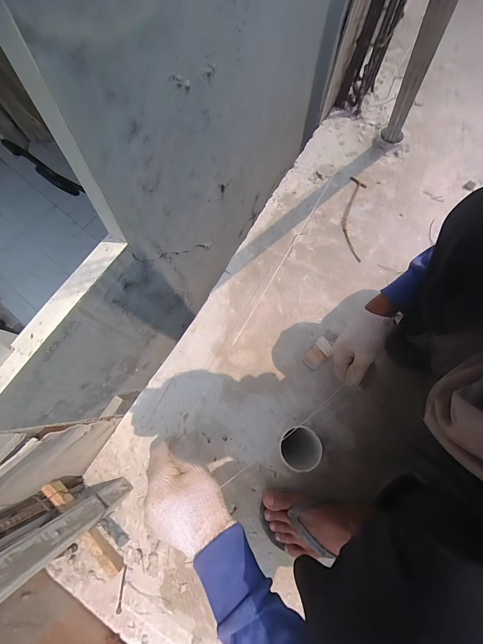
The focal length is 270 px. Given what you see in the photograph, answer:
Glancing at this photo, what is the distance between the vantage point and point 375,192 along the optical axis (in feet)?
2.503

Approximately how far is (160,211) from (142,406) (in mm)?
1148

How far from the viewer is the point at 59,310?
1.221 m

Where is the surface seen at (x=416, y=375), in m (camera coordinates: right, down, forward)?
(0.360, 0.111, 0.551)

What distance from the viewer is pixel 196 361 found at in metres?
0.634

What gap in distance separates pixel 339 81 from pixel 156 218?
0.987 meters

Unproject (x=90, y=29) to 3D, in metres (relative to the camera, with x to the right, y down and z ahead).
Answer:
(-0.399, -0.770, 0.704)

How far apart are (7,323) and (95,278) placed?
137.6 centimetres

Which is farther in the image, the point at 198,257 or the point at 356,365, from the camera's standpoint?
the point at 198,257

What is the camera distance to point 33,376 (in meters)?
1.245

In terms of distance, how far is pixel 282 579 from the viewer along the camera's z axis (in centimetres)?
50.8

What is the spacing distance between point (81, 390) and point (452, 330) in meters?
1.757

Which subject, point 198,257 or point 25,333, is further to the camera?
point 198,257

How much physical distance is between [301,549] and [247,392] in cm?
29.8

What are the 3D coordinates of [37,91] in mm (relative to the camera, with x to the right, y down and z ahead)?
(-564, -638, 740)

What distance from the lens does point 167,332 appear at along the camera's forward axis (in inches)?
88.24

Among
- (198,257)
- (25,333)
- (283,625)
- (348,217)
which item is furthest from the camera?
(198,257)

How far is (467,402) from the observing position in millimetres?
247

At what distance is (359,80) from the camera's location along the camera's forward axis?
0.889m

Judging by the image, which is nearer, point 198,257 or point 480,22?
point 480,22

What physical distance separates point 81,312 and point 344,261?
1.203 metres

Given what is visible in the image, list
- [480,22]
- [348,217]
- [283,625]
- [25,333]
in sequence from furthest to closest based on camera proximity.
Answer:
[25,333]
[480,22]
[348,217]
[283,625]

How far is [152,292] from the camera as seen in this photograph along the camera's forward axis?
5.849 ft
